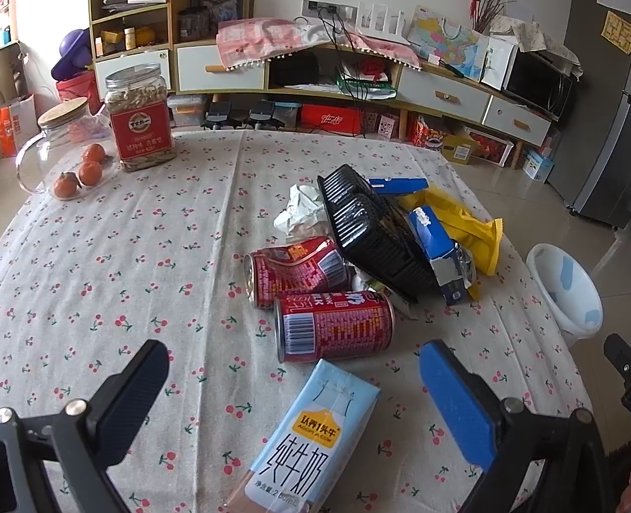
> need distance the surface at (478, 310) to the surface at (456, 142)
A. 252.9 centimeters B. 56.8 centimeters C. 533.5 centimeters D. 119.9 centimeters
D
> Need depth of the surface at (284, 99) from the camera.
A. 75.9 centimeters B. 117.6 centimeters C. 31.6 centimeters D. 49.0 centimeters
B
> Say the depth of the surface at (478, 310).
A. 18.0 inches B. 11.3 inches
B
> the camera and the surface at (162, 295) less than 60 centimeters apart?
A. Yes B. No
A
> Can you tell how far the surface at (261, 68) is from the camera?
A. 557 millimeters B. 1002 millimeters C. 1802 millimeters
B
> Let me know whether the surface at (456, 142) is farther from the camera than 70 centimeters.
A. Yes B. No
A
